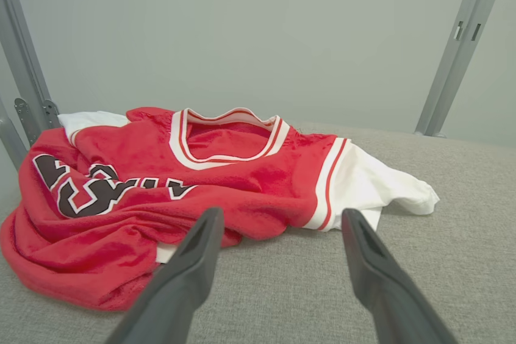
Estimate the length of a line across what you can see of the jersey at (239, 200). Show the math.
True size ≈ 33.2 cm
Opposite edges: (6, 219), (429, 185)
Size in the image = sqrt((429 - 6)^2 + (219 - 185)^2) = 424 px
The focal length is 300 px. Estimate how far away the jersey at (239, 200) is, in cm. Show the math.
Depth = focal length * true size / size in the image = 300 * 33.2 / 424 = 23.5 cm
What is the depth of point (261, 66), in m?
0.650
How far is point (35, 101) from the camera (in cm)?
63.3
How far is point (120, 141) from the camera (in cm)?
26.1
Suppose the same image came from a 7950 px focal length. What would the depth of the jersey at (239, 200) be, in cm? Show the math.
Depth = focal length * true size / size in the image = 7950 * 33.2 / 424 = 622.5 cm
